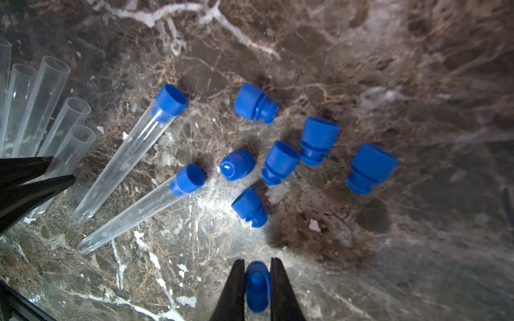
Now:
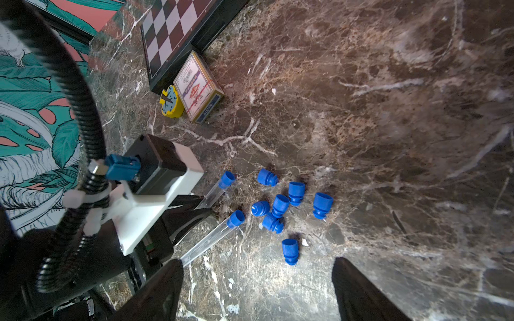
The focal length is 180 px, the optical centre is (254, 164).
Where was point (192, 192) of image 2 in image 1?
[98, 124]
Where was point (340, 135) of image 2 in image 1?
[442, 14]
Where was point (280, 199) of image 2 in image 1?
[283, 151]
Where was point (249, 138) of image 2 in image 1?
[215, 11]
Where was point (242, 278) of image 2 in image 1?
[200, 266]
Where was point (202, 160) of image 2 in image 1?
[111, 58]
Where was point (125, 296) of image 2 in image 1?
[20, 272]
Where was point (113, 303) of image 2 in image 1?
[5, 279]
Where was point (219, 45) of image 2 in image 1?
out of view
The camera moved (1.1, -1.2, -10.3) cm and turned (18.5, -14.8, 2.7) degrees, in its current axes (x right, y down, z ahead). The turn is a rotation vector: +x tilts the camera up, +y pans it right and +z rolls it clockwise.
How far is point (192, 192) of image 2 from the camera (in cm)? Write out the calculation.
Match in image 1: (98, 124)
Lens distortion: small
With the camera's turn undone = (98, 124) rotated by (-18.5, 14.8, -2.7) degrees = (167, 190)
Shift in x = 167 - 192 = -25 px
Pixels from centre = 167 - 254 = -87 px
Depth = (focal length * move right - pixels from centre * move ahead) / shift = (180 * 1.1 - (-87) * (-10.3)) / (-25) = (198 - 896.1) / (-25) = -698.1 / (-25) = 27.9 cm
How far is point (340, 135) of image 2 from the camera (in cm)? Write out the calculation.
Match in image 1: (442, 14)
Lens distortion: small, but non-square pixels can throw off triangulation
Depth ≈ 16.8 cm
